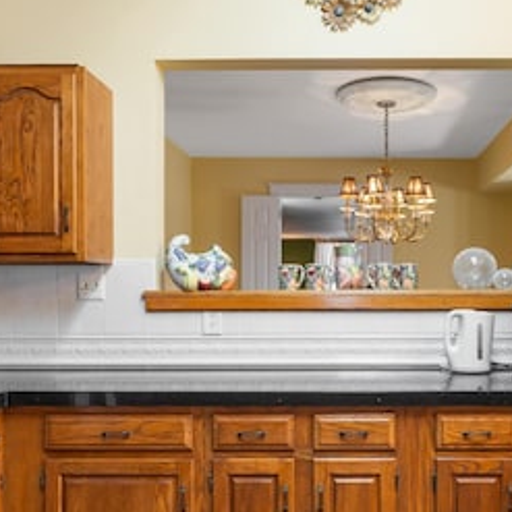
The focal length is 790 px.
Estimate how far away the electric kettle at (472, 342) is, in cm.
306.8
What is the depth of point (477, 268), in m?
3.56
